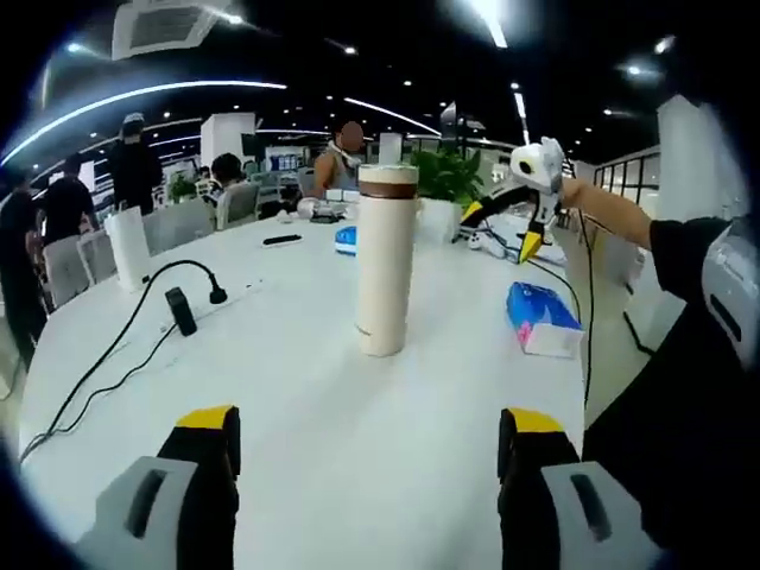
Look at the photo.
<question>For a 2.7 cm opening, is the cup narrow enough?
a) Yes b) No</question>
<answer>b</answer>
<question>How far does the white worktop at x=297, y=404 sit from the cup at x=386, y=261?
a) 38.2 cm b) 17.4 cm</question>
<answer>b</answer>
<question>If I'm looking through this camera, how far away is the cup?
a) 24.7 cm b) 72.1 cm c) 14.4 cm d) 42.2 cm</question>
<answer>a</answer>
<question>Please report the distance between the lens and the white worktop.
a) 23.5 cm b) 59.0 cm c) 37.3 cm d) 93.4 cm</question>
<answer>a</answer>
